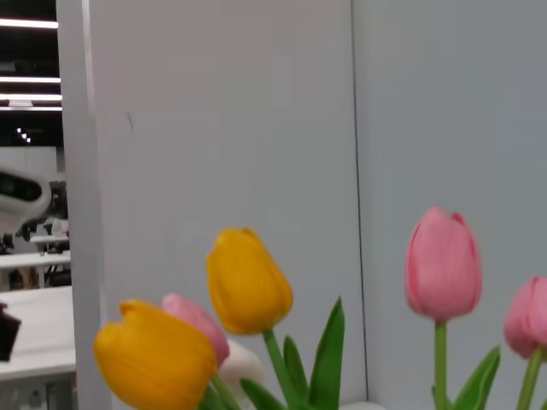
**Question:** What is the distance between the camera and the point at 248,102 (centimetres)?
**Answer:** 75.3 cm

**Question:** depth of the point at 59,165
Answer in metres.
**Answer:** 5.747 m

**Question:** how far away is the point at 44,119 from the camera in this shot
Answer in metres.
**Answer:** 5.597 m

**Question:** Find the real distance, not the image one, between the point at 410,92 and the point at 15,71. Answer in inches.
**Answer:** 218.0 in

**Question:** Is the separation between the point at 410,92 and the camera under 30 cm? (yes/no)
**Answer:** No

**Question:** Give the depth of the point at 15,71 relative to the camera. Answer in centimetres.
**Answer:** 542.1 cm

